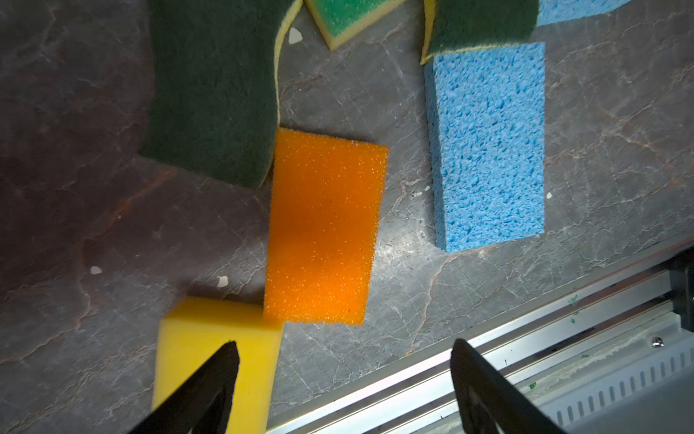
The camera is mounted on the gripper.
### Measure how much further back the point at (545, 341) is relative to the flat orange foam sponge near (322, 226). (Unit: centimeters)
6.0

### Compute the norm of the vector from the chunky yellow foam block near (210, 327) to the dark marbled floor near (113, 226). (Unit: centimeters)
9.0

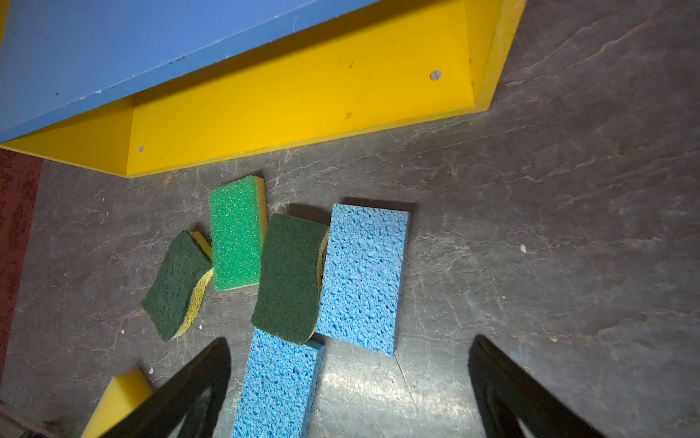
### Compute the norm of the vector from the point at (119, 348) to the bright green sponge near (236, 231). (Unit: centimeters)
26.9

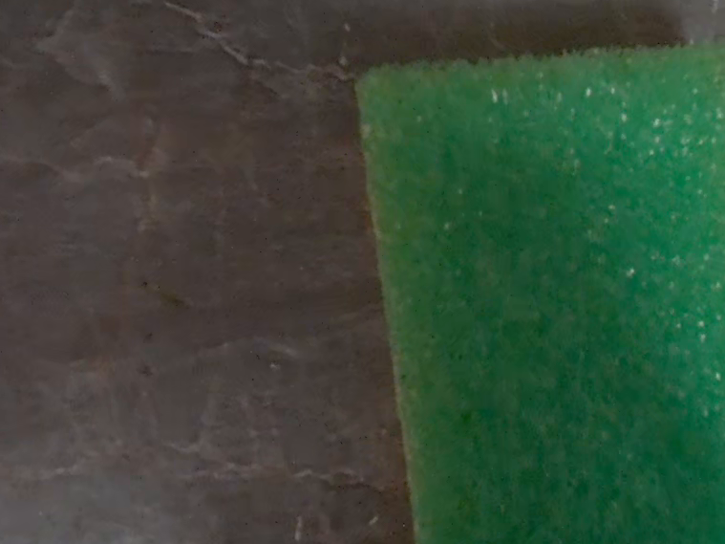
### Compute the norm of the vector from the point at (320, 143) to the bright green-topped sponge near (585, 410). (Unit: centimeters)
6.8

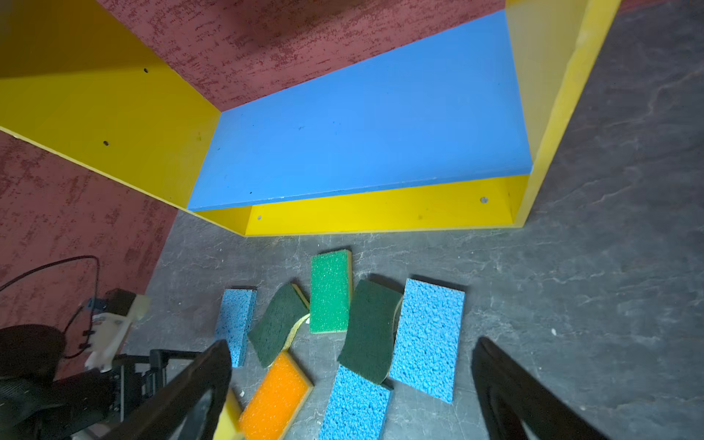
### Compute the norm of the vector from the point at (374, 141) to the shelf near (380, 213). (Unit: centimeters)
14.0

